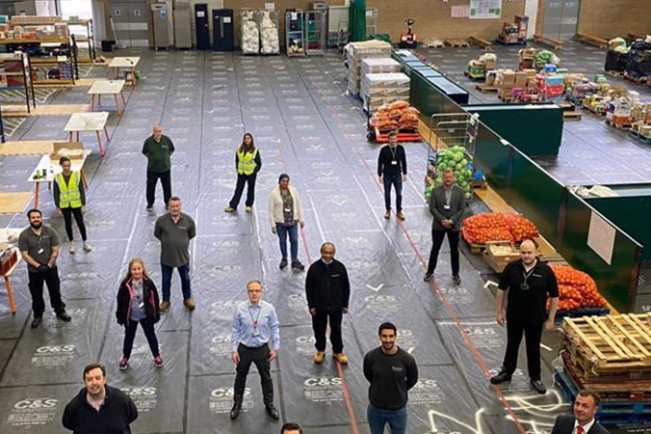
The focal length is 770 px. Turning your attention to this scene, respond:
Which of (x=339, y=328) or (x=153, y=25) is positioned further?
(x=153, y=25)

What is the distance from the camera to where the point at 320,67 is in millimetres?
34982

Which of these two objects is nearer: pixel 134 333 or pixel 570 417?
pixel 570 417

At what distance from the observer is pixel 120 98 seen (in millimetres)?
27399

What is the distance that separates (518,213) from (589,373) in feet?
23.5

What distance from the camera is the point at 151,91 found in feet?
97.2

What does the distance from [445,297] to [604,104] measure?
625 inches

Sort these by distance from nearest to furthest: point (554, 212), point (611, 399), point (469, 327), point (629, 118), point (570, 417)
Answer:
1. point (570, 417)
2. point (611, 399)
3. point (469, 327)
4. point (554, 212)
5. point (629, 118)

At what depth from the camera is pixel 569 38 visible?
1700 inches

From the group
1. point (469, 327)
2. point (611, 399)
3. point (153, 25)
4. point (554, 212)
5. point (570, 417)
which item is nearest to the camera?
point (570, 417)

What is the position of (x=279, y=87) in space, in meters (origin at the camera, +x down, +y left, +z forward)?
(-5.15, 1.83, 30.65)

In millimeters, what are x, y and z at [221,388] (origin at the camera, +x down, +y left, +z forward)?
(2326, 1409, 10282)

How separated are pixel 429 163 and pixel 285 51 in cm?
2306

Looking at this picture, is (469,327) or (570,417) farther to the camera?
(469,327)

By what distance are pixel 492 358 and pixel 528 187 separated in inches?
226

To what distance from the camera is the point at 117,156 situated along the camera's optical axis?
68.4ft

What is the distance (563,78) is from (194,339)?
70.3 feet

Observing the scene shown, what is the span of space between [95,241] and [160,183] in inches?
151

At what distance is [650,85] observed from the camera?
100ft

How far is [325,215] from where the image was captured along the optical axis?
16625 millimetres

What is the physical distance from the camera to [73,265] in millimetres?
14000

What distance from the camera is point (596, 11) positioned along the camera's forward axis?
42.7 metres

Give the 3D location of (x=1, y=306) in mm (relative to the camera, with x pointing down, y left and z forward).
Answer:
(1471, 5362, 12388)
